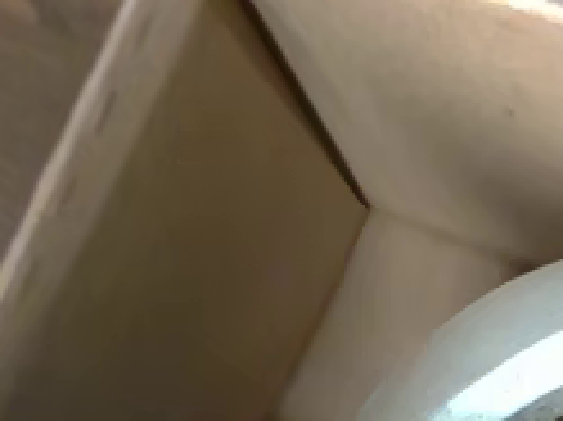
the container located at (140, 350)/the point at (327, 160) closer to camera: container located at (140, 350)
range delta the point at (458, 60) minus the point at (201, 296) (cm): -2.3
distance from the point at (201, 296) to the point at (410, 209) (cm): 5.9
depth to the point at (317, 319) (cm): 18.2
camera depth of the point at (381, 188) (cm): 16.8
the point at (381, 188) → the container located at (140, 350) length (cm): 6.7
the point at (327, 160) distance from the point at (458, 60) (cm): 5.0
